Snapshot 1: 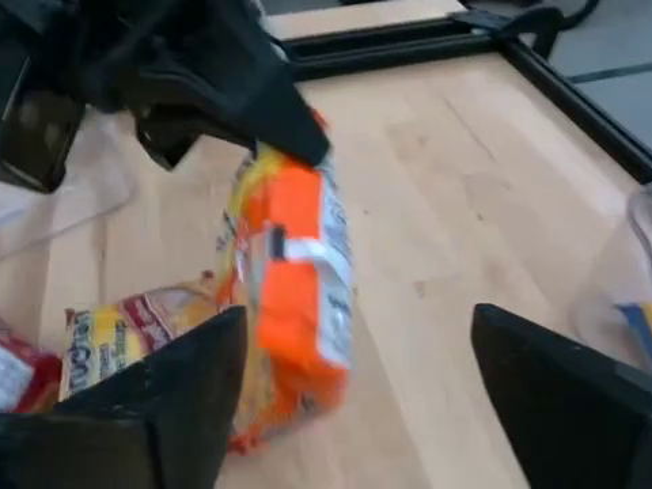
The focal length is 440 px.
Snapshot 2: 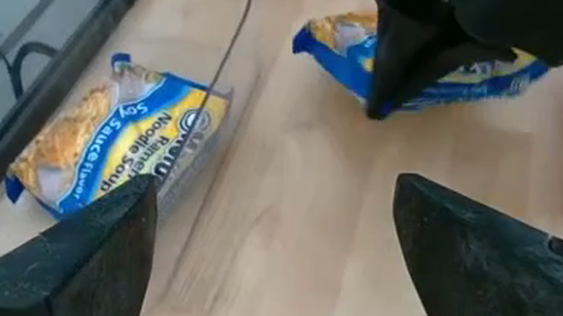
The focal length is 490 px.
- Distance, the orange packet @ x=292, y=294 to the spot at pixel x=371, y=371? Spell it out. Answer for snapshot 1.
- one hundred eighty-two millimetres
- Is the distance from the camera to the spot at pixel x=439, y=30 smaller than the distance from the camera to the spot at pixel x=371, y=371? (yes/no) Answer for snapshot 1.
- no
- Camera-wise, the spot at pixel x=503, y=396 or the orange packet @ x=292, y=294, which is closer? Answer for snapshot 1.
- the spot at pixel x=503, y=396
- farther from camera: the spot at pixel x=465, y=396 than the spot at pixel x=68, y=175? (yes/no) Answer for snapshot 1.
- no
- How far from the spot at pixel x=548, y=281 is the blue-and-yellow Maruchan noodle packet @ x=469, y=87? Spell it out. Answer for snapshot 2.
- two hundred forty-three millimetres
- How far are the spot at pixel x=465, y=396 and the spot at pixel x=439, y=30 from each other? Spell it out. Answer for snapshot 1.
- four hundred seventy-three millimetres
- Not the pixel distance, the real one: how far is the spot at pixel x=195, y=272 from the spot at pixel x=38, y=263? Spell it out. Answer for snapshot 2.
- two hundred forty millimetres
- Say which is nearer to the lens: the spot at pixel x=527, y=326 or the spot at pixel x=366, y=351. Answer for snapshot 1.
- the spot at pixel x=527, y=326
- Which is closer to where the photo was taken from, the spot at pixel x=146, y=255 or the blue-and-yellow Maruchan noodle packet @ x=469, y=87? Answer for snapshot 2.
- the spot at pixel x=146, y=255
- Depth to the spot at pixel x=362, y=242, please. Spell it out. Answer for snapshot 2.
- three hundred four millimetres
